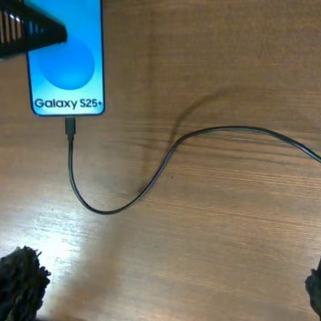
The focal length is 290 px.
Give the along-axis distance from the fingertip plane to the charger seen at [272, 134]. around 22.7 cm
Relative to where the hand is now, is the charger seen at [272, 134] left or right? right
